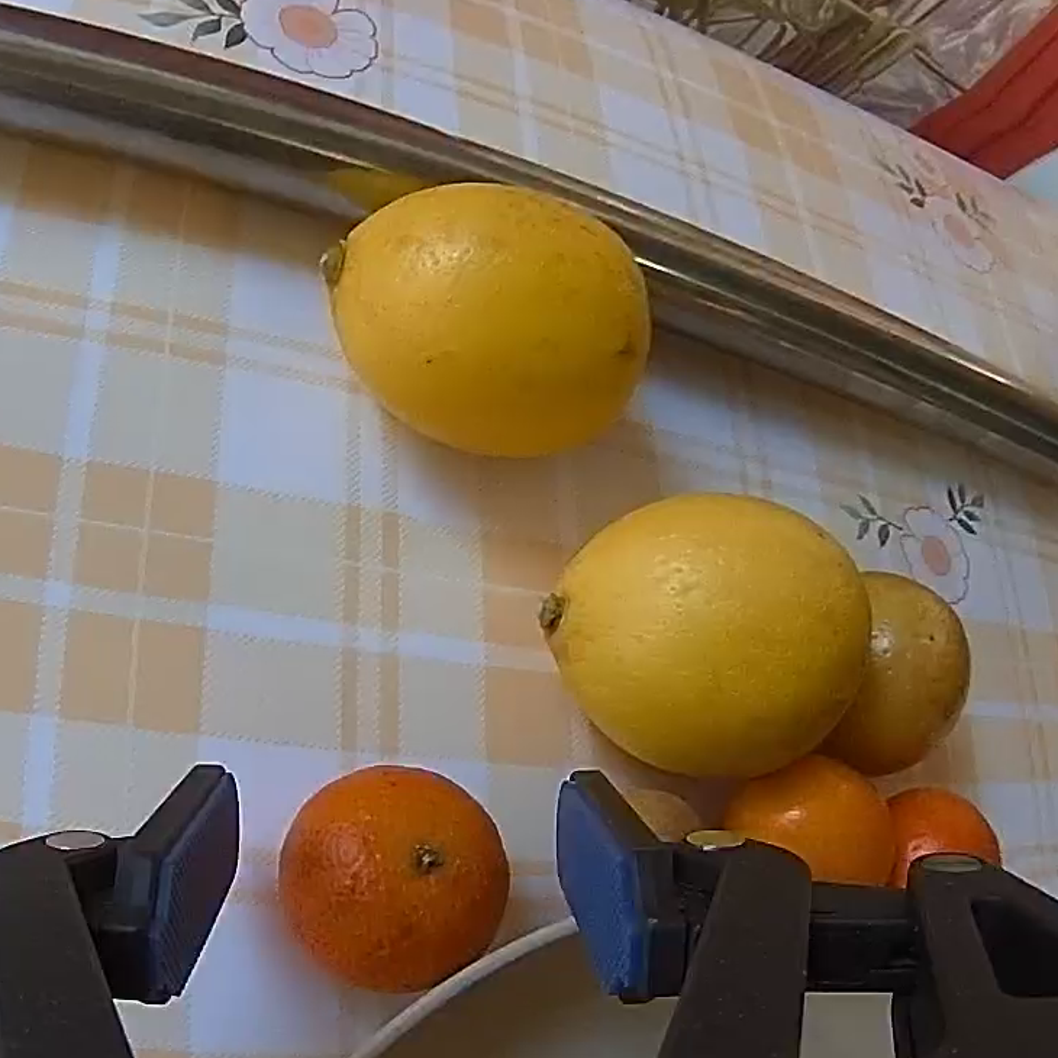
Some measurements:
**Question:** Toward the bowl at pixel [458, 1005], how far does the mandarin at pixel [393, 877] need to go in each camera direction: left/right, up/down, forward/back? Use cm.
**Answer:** 1.0 cm to the right / 2.1 cm down / 0.3 cm back

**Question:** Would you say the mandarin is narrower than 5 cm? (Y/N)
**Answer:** Y

